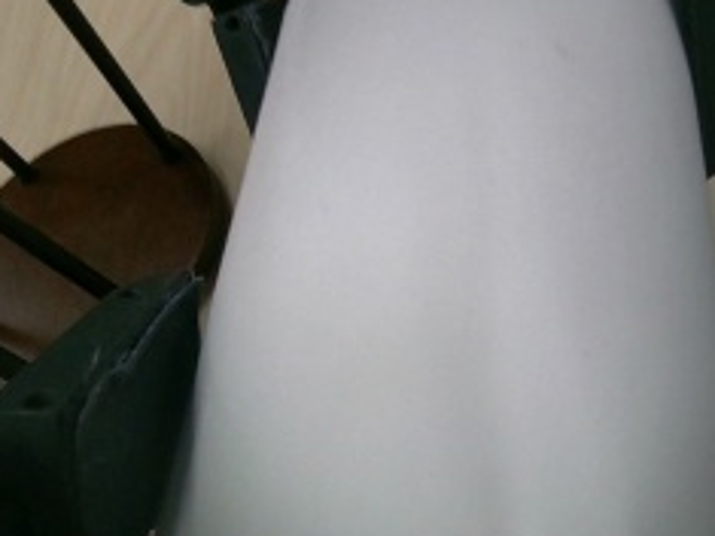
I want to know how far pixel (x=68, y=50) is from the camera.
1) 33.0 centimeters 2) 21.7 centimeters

1)

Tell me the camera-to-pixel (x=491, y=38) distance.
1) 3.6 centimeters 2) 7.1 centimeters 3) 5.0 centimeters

2)

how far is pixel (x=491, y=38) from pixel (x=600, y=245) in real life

2.6 centimeters

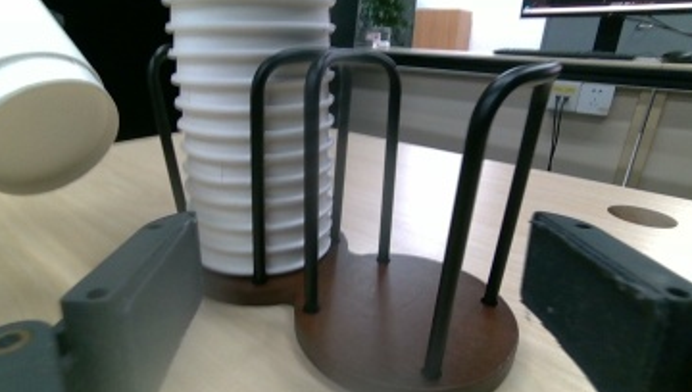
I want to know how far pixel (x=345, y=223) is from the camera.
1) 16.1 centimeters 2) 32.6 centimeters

2)

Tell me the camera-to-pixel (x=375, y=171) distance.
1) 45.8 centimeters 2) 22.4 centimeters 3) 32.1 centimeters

1)

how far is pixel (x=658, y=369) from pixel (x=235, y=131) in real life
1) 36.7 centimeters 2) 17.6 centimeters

2)

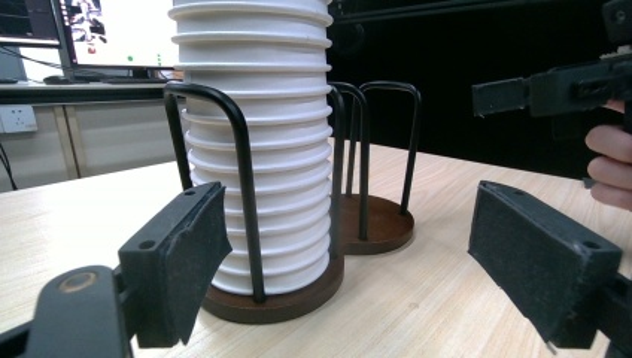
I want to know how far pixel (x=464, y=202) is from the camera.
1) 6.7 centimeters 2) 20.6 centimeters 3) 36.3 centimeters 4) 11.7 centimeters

3)

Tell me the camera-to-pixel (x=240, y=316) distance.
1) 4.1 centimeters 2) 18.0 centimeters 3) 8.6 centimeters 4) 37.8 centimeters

2)

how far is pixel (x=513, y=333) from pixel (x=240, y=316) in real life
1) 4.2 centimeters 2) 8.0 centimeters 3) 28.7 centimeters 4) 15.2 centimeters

4)

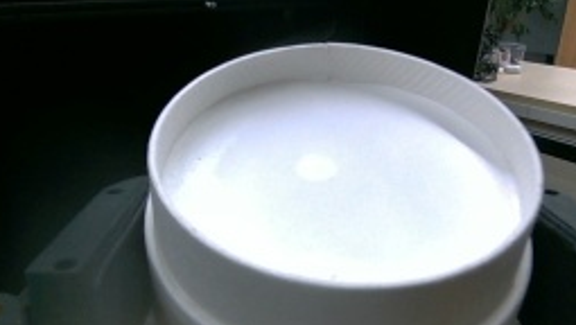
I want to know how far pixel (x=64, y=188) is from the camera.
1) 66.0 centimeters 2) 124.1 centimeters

2)

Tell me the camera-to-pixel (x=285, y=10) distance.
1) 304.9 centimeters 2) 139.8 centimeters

2)

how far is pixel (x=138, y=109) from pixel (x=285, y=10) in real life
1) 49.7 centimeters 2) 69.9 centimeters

1)

